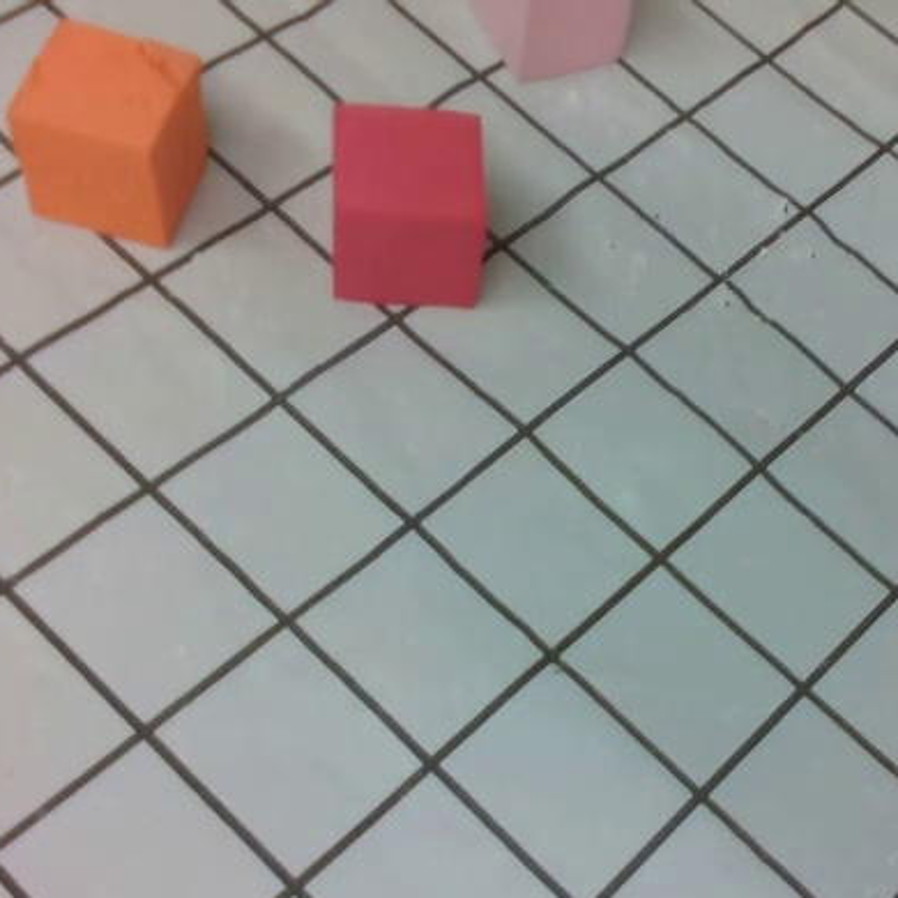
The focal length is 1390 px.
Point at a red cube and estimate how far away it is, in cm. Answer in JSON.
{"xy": [413, 206], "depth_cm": 34.6}
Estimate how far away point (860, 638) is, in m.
0.352
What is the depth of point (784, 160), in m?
0.426
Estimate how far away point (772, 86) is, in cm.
44.0
